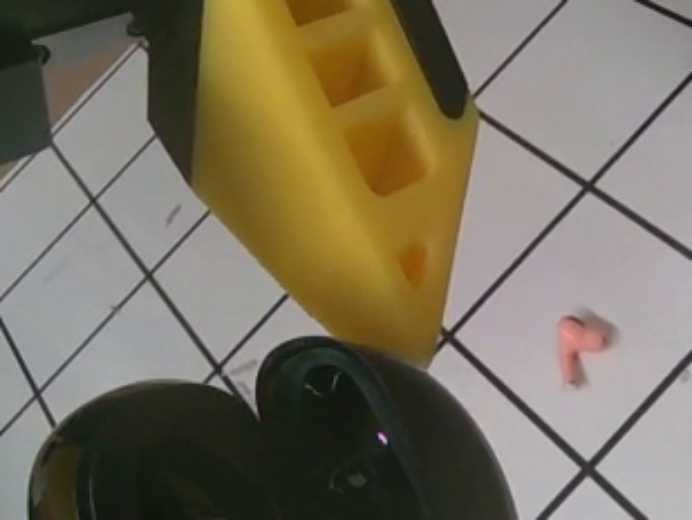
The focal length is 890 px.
In this image, the depth of point column 426, row 169 is roughly 0.12m.
distance from point column 312, row 460 to point column 565, row 474 is roughly 0.29m
Point column 312, row 460 has a depth from the camera of 0.10m.
From where the picture was taken, point column 151, row 25 is about 0.14m away.
Between point column 574, row 474 and point column 104, row 375, the one that lies farther from the camera is point column 104, row 375.
The estimated depth of point column 565, row 474 from the camera is 0.36m.
